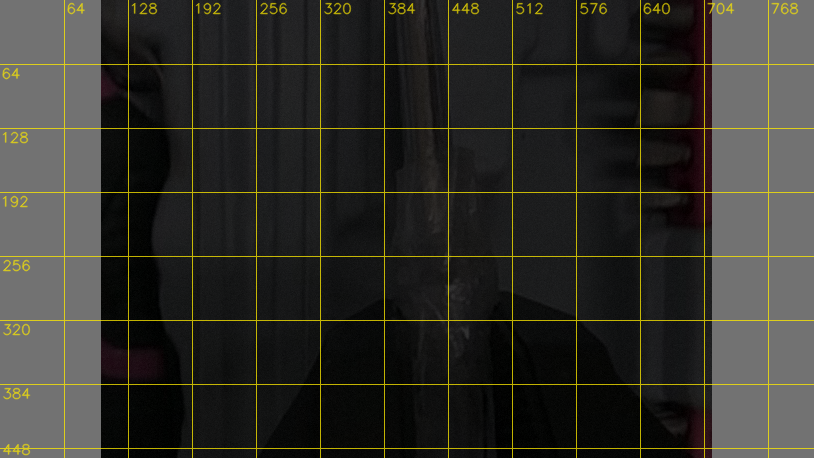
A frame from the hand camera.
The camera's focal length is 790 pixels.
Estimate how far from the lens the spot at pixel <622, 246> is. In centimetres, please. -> 14.1
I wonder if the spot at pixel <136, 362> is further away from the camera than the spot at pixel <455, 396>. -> yep
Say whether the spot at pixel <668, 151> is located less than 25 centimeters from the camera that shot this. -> yep
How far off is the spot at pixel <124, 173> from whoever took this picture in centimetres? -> 12.2
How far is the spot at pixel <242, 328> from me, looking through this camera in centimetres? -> 12.4
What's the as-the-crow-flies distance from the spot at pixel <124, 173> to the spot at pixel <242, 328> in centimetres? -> 3.0
